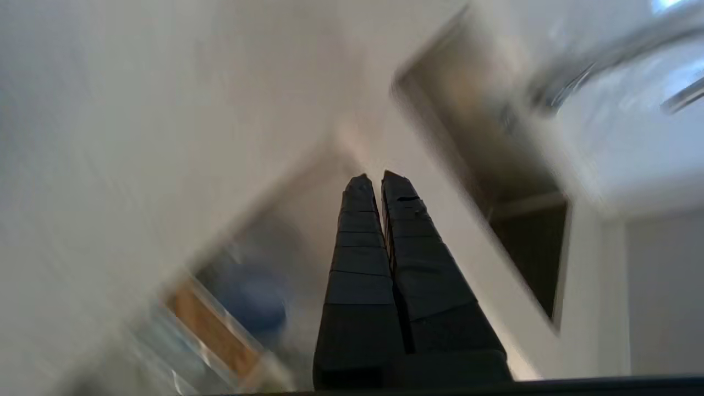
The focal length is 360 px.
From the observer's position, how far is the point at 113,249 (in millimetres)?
204

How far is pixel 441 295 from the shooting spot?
0.08 m

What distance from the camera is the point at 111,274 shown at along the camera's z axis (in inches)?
7.89

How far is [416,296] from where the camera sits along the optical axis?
80 millimetres

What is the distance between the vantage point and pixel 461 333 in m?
0.07

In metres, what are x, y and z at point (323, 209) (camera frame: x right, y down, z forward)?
(-0.039, 0.011, 0.490)

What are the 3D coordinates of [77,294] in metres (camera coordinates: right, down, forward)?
(-0.148, 0.050, 0.191)

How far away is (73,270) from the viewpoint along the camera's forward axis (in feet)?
0.63

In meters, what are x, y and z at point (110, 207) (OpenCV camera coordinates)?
(-0.142, 0.003, 0.209)

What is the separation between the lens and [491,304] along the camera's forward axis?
1.490 feet

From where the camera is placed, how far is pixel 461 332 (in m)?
0.07

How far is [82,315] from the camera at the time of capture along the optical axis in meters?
0.19
